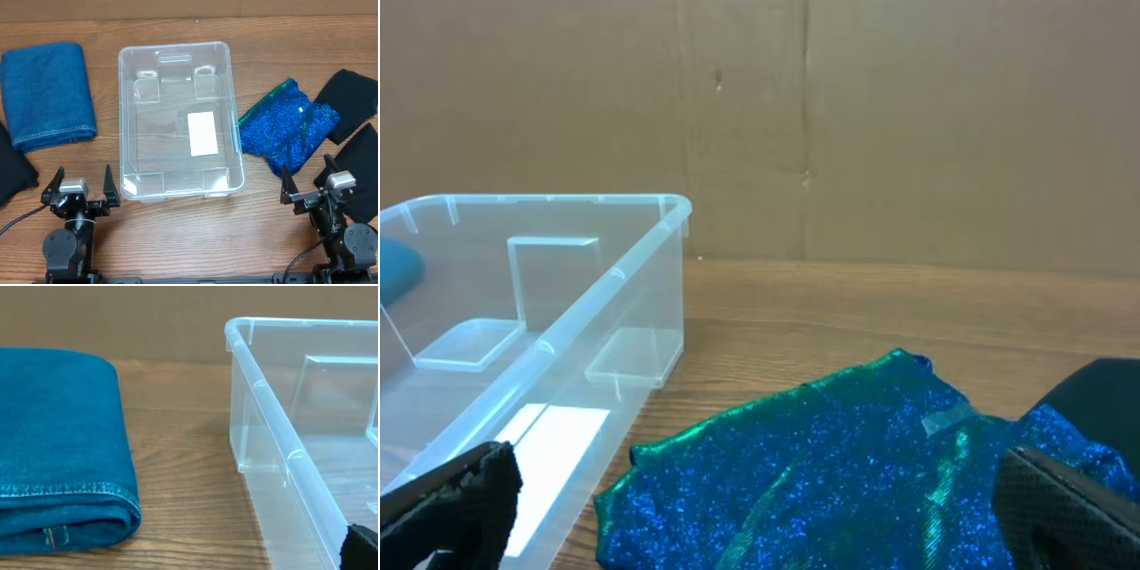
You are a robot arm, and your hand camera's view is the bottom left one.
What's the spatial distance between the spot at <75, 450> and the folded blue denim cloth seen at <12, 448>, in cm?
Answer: 5.2 centimeters
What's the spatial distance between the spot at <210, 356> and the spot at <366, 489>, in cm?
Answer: 34.2 centimeters
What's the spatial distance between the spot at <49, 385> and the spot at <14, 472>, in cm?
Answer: 14.9 centimeters
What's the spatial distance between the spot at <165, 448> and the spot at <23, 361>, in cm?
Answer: 21.5 centimeters
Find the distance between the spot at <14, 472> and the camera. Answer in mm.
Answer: 269 millimeters
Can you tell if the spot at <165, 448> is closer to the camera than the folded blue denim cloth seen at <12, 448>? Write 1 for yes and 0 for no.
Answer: 0
